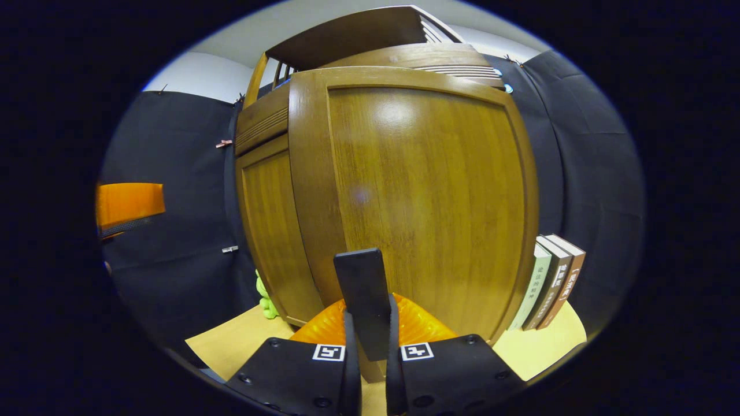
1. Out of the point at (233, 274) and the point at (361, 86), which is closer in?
point at (361, 86)
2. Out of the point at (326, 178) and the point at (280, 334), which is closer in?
point at (326, 178)
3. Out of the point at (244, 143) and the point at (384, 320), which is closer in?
point at (384, 320)
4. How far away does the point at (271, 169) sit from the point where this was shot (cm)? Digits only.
30.5
